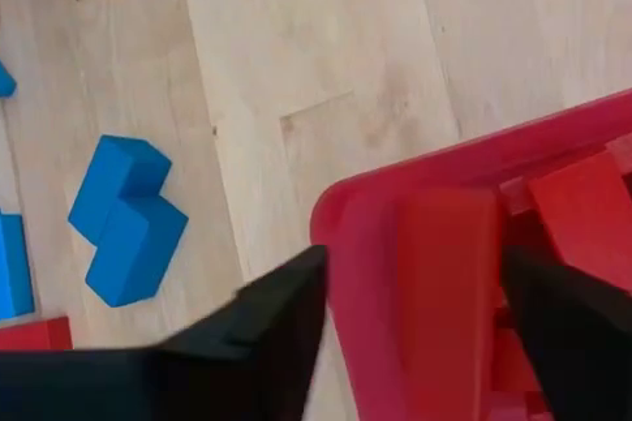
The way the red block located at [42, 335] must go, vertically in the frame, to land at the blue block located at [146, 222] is up.
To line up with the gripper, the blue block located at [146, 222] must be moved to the right in this image.
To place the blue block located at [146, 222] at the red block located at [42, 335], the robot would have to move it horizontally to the left in the image.
